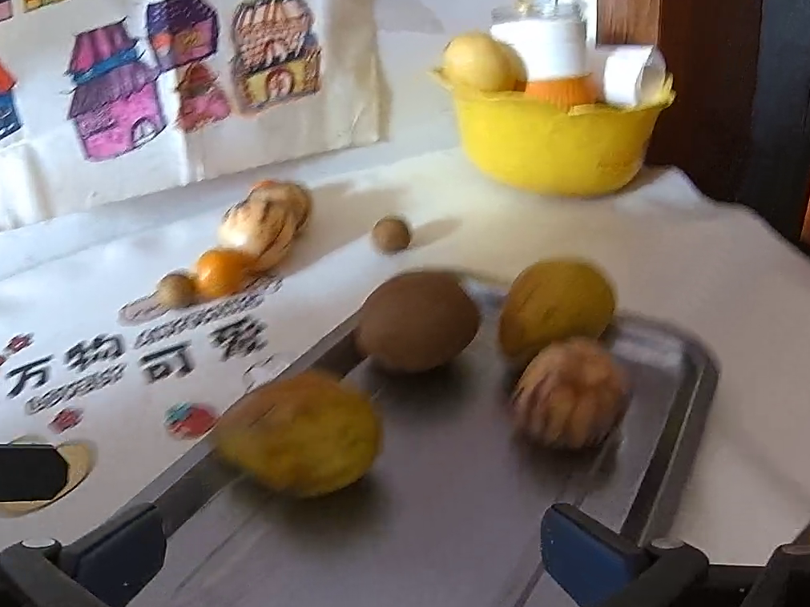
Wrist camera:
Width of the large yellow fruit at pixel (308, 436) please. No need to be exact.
Roughly 6 cm.
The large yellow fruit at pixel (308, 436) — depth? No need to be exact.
The large yellow fruit at pixel (308, 436) sits about 24 cm away.
